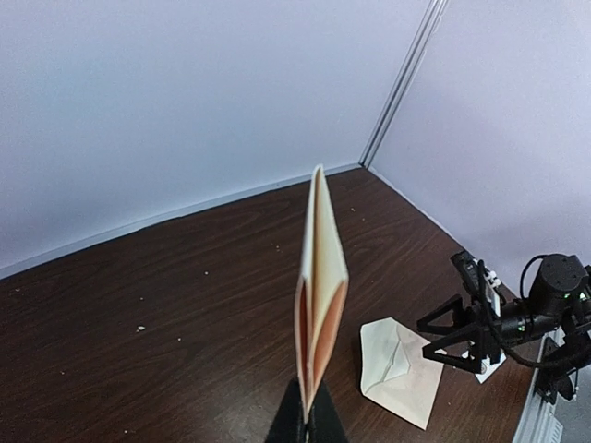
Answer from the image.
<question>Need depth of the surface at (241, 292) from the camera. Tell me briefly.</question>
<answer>Relative to the camera, the surface at (241, 292) sits at a depth of 18.2 inches.</answer>
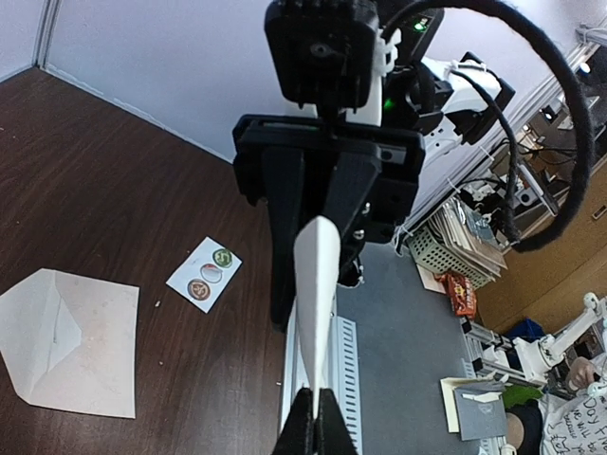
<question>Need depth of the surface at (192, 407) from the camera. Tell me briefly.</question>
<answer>Relative to the camera, the surface at (192, 407) sits at a depth of 11.8 inches.</answer>
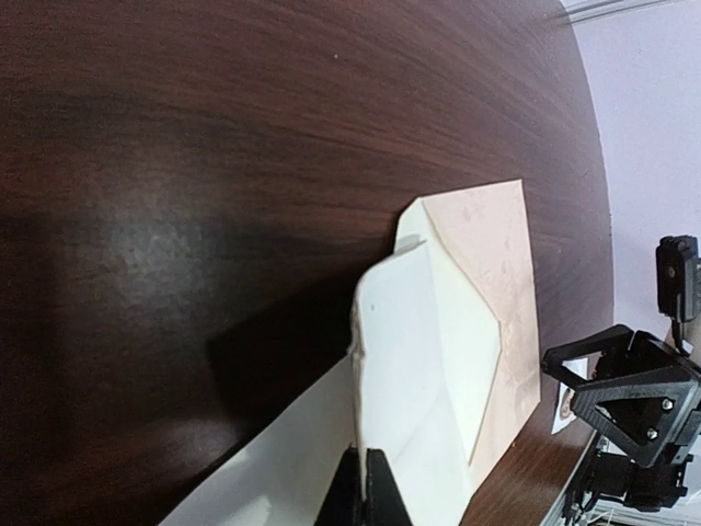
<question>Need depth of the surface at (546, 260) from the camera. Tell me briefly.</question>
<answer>Relative to the camera, the surface at (546, 260) sits at a depth of 9.9 inches.</answer>
